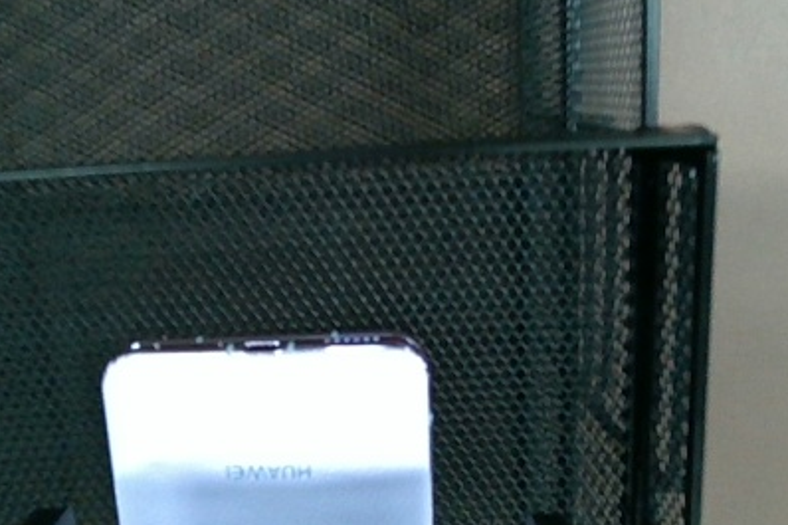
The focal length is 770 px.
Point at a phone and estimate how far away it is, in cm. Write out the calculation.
Pixel: (270, 510)
Opposite edges: (118, 509), (433, 502)
Size in the image = √((433 - 118)² + (509 - 502)²) = 315 px
Actual size ≈ 7.4 cm
Distance = focal length × actual size / size in the image = 770 × 7.4 / 315 = 18.1 cm
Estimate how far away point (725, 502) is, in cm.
34.0
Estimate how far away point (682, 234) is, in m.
0.17
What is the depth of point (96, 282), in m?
0.30
